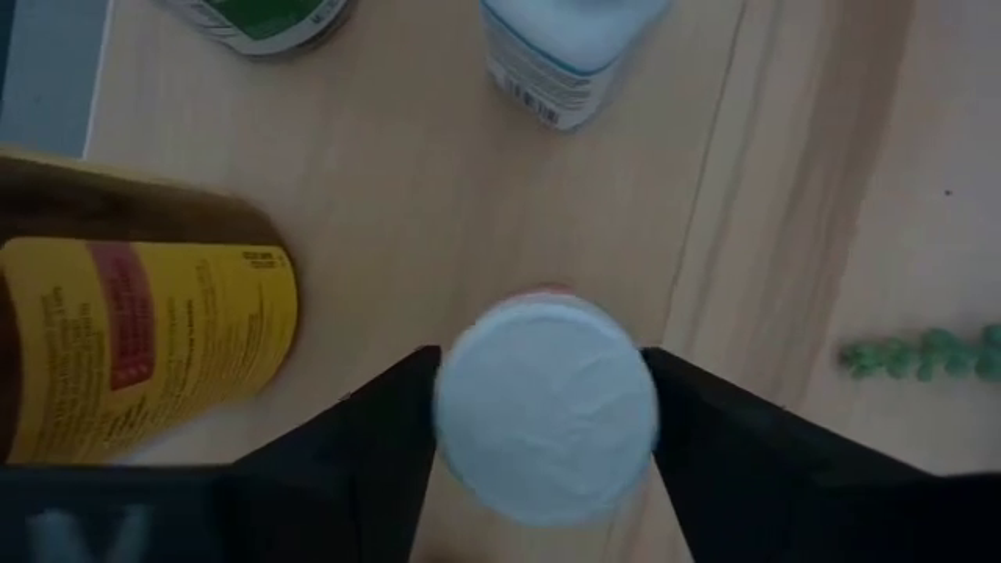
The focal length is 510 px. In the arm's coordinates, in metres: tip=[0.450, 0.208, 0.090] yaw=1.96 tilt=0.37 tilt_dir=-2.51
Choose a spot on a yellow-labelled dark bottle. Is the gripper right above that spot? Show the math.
Yellow-labelled dark bottle: pixel (141, 338)
Spot straight below the gripper: (550, 374)
Offset right in the image ≈ -0.074 m
Offset up in the image ≈ 0.010 m
Image right, in the arm's axes = (cos(yaw), sin(yaw)) = (cos(1.96), sin(1.96)) = (-0.379, 0.925)
Image up, in the arm's axes = (-sin(yaw), cos(yaw)) = (-0.925, -0.379)
Move = offset right × image right + offset up × image up = -0.074 × (-0.379, 0.925) + 0.010 × (-0.925, -0.379) = (0.019, -0.072) m
Goal = tip + move = (0.450, 0.208) + (0.019, -0.072) = (0.469, 0.136) m
Distance to move = √(0.019² + (-0.072)²) = 0.074 m
Lined up (within 0.02 m)? 0.074 ≥ 0.02, so no
